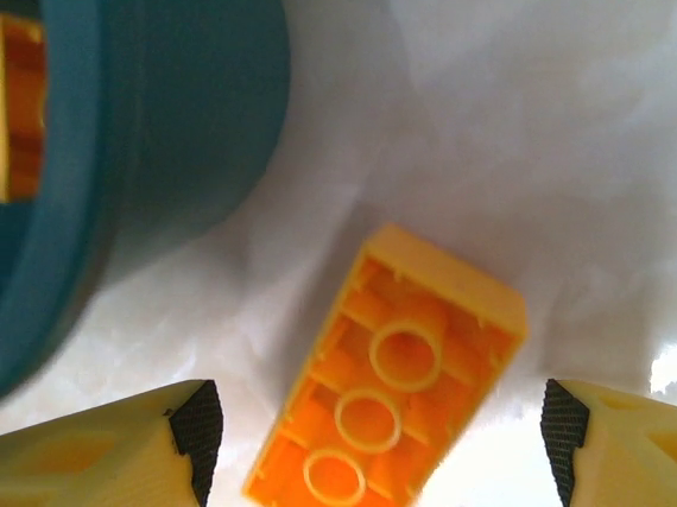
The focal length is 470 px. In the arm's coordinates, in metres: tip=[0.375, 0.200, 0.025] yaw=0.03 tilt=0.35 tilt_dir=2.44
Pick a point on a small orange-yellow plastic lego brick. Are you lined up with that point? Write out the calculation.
Small orange-yellow plastic lego brick: at (392, 394)
Going straight down, the gripper lands at: (383, 403)
Offset right in the picture ~ 0.003 m
Offset up in the picture ~ 0.006 m
Picture right, in the arm's axes = (cos(yaw), sin(yaw)) = (cos(0.03), sin(0.03)) = (1.000, 0.030)
Picture up, in the arm's axes = (-sin(yaw), cos(yaw)) = (-0.030, 1.000)
Move = offset right * picture right + offset up * picture up = 0.003 * (1.000, 0.030) + 0.006 * (-0.030, 1.000) = (0.003, 0.006) m
Target = tip + move = (0.375, 0.200) + (0.003, 0.006) = (0.378, 0.206) m
Distance to move = sqrt(0.003**2 + 0.006**2) = 0.007 m
Lined up (within 0.02 m)? 0.007 < 0.02, so yes
